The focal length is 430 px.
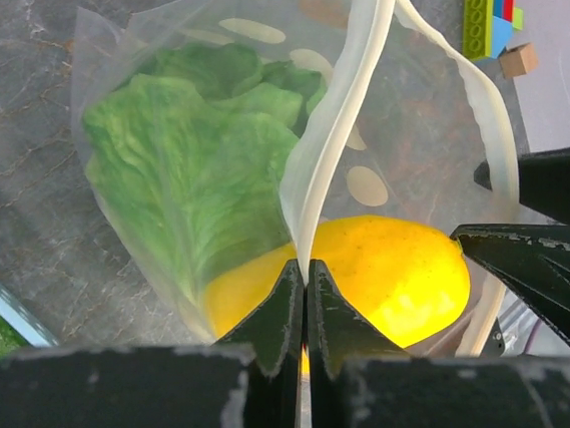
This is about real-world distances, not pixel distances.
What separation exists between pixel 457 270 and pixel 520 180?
6.8cm

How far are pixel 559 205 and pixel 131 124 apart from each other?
0.256 m

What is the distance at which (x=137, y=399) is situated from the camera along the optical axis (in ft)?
0.106

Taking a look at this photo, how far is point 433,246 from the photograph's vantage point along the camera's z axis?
6.79 inches

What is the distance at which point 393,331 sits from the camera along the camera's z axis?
161mm

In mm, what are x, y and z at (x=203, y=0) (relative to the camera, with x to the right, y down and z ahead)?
(-63, -168, 344)

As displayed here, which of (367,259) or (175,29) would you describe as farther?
(175,29)

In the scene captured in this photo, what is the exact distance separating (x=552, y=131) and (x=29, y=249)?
1.990ft

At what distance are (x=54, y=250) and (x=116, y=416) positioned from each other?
31.1 cm

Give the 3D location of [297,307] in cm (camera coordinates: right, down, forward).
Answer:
(0.3, 2.2, 10.2)

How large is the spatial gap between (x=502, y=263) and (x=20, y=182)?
29.4 centimetres

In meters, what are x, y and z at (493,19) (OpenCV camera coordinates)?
(0.234, -0.218, 0.469)

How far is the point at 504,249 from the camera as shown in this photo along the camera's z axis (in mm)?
175

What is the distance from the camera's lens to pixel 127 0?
1.048 ft

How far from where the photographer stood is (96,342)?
0.323 meters

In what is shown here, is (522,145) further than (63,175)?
Yes

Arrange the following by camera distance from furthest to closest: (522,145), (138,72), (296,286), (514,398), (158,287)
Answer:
(522,145) → (158,287) → (138,72) → (296,286) → (514,398)

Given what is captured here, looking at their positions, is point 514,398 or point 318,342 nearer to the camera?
point 514,398

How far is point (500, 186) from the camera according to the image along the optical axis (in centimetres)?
20.1

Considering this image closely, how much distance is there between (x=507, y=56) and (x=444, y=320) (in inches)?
18.45

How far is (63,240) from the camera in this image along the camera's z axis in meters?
0.309

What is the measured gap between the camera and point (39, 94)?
0.974ft

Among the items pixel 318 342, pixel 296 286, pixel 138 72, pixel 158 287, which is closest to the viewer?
pixel 318 342
